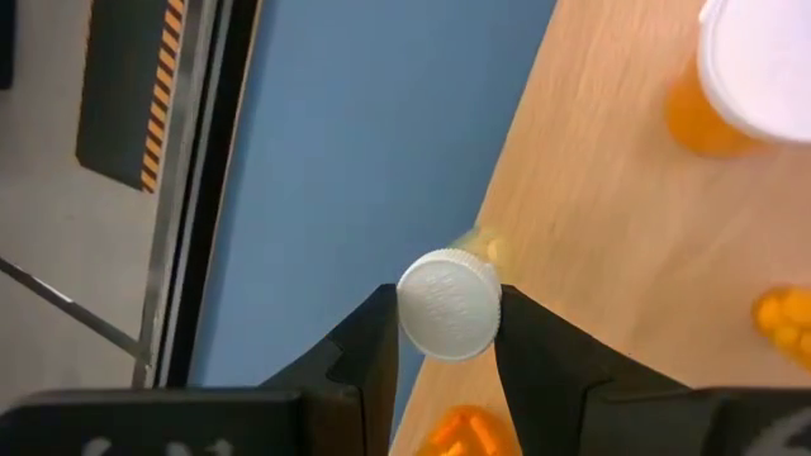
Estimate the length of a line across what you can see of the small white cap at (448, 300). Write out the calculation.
Real span: about 2.6 cm
Edges: (448, 248), (448, 360)
Span in pixels = 360 - 248 = 112 px
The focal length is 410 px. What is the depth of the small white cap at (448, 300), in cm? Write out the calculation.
Depth = focal length * real span / span in pixels = 410 * 2.6 / 112 = 9.5 cm
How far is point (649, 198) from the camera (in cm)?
16.0
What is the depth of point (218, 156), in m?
0.305
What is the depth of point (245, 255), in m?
0.309
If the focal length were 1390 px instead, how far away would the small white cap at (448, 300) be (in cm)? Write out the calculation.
Depth = focal length * real span / span in pixels = 1390 * 2.6 / 112 = 32.3 cm
